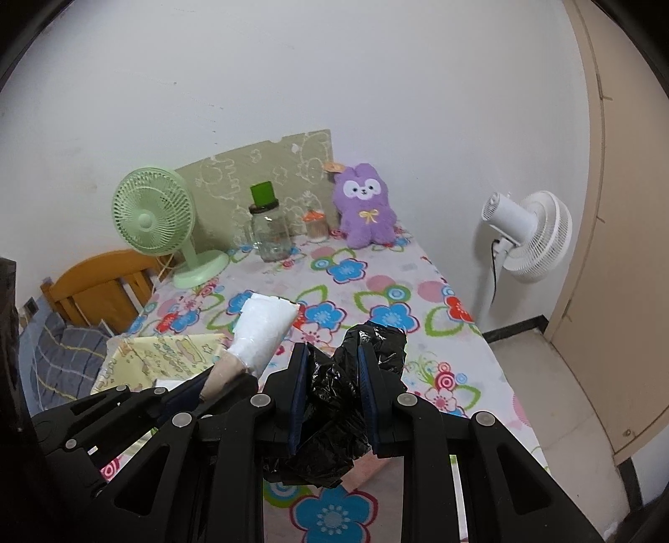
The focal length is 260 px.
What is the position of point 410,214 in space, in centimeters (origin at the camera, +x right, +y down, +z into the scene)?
(23.2, -21.2, 71.6)

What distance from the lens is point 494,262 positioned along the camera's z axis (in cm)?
64.0

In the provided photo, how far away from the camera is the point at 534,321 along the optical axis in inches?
41.83

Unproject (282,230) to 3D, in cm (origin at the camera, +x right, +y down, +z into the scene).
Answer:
(-11.6, -13.0, 58.8)

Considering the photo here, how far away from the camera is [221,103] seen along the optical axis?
49.6 centimetres

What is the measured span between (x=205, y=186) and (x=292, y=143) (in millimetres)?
272

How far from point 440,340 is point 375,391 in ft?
0.966

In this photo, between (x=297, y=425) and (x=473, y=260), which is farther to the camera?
(x=473, y=260)

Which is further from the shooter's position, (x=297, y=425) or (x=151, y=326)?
(x=151, y=326)

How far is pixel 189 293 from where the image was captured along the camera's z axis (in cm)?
55.8

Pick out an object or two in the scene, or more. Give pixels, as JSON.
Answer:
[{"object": "black plastic bag", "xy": [376, 346]}]

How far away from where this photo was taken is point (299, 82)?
49.0 cm

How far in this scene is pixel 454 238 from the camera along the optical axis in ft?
2.518

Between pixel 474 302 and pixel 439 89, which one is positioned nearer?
pixel 439 89

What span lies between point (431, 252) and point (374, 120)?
0.444m

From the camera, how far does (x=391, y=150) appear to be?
609mm

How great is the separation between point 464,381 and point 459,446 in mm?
255

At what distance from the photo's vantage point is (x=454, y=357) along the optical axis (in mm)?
309
